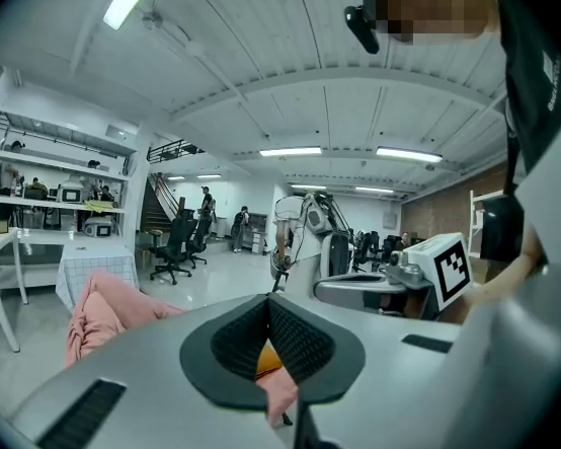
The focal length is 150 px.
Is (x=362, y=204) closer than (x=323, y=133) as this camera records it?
No

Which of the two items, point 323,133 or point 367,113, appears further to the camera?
point 323,133

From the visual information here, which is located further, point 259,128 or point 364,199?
point 364,199

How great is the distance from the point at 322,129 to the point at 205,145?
8.262 feet

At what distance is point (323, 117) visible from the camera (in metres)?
2.120

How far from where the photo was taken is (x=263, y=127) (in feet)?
8.390

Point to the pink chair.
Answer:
(107, 311)

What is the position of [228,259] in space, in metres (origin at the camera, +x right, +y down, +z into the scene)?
(-1.246, 0.862, 3.483)

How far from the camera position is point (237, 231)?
4.393 meters

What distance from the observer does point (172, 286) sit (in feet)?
5.761

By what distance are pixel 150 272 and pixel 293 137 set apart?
3589 millimetres

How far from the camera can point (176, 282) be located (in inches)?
72.77

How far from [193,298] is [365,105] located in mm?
3484

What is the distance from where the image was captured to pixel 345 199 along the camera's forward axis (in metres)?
4.701

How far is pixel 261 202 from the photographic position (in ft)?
15.050

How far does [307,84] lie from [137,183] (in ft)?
8.571

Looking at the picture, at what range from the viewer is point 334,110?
1937mm

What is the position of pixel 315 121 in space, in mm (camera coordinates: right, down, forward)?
(613, -1722, 2253)
